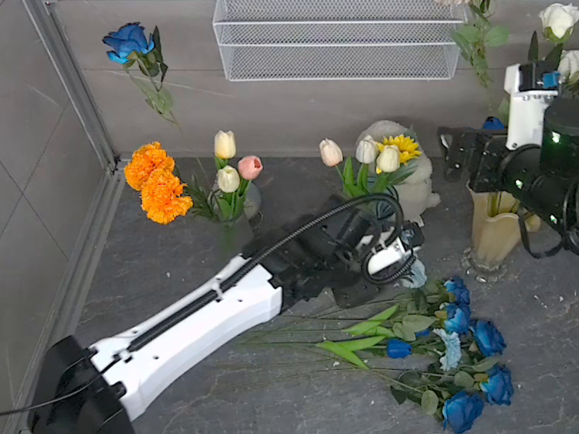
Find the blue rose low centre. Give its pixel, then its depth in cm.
(498, 386), 83.6 cm
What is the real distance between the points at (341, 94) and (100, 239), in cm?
60.7
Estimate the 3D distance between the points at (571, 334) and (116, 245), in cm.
91.2
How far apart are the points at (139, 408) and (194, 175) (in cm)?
44.8
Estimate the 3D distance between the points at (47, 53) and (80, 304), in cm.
49.6
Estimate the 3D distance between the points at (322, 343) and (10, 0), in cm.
81.3
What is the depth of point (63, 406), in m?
0.467
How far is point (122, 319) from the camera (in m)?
0.972
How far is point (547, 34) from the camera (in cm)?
80.3
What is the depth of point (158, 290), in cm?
101.0
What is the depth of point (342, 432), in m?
0.837
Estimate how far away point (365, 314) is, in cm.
94.9
